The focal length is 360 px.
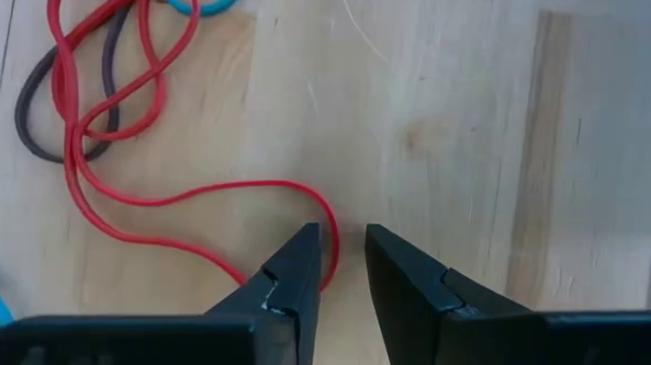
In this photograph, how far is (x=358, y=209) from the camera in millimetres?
111

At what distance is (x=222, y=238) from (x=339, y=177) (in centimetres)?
4.1

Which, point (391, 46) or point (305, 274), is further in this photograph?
point (391, 46)

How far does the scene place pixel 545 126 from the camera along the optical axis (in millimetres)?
112

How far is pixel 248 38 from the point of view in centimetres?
11.0

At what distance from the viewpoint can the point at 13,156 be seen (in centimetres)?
10.9

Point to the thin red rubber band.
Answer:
(157, 202)

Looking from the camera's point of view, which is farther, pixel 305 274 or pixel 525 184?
pixel 525 184

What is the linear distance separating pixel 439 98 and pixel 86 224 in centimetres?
11.7

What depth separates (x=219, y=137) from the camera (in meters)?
0.110

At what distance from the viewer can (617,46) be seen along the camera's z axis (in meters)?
0.113

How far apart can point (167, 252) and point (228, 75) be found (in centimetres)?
5.9

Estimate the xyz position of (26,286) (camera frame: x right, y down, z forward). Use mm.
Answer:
(-94, 33, 109)

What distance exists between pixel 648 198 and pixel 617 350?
10.5cm

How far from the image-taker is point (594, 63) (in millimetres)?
112

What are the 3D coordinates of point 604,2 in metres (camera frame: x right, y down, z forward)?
(0.087, -0.056, 0.113)

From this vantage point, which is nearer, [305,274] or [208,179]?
[305,274]

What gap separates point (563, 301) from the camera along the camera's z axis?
0.367 ft
